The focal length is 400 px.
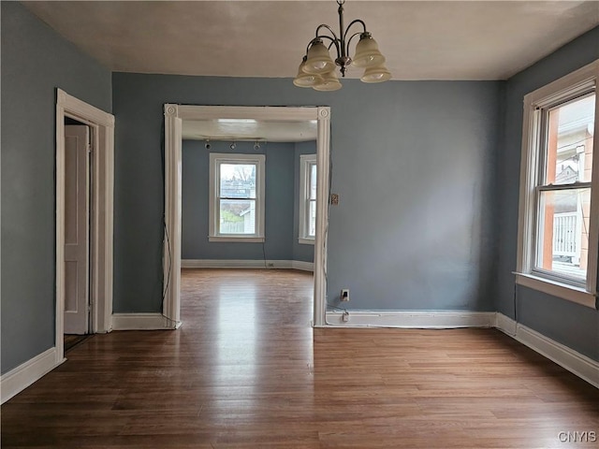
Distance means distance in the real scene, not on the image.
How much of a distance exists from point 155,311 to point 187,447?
2.16 meters

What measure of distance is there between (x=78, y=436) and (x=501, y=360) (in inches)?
120

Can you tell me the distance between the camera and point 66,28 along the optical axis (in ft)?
9.62

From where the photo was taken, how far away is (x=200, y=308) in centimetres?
482

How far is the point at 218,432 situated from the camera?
2172mm

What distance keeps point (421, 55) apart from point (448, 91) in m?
0.80

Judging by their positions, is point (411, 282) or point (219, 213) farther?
point (219, 213)

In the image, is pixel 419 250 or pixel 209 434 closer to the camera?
pixel 209 434

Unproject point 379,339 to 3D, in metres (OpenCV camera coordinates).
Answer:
(0.75, 1.08, 3.74)

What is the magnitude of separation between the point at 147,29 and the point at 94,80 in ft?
3.20

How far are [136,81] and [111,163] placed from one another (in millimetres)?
839

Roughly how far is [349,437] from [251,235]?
619 cm

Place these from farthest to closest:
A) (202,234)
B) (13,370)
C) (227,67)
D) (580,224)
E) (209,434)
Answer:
1. (202,234)
2. (227,67)
3. (580,224)
4. (13,370)
5. (209,434)

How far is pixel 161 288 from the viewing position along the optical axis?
157 inches

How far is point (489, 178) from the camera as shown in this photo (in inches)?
161

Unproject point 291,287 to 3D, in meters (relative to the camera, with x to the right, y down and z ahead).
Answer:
(-0.12, 0.97, 6.12)

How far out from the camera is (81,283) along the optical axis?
3.77 metres

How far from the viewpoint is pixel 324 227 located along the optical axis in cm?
405

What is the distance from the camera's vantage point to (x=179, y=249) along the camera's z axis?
4043 mm

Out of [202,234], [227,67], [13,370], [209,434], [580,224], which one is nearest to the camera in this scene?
[209,434]

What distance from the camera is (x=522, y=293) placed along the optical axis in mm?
3715

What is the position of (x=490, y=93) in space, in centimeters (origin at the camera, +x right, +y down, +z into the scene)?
(195, -134, 405)
